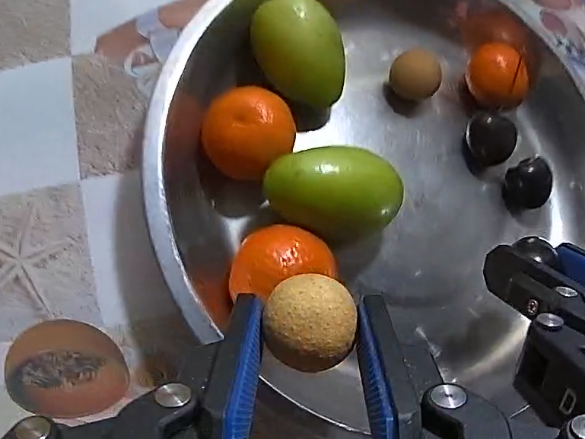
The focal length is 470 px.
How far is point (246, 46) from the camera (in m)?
0.20
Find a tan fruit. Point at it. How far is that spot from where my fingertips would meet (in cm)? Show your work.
Where the fingertips would meet: pixel (302, 306), depth ≈ 13.1 cm
Tan fruit: pixel (309, 322), depth ≈ 10.5 cm
Ahead = object depth - fingertip depth = 10.5 - 13.1 = -2.6 cm
Right of the fingertips ≈ 0.2 cm
Down from the fingertips ≈ -0.3 cm
Total distance = √(ahead² + right² + down²) = √((-2.6)² + 0.2² + (-0.3)²) = 2.6 cm
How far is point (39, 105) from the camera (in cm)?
18.6
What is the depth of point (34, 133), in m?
0.18
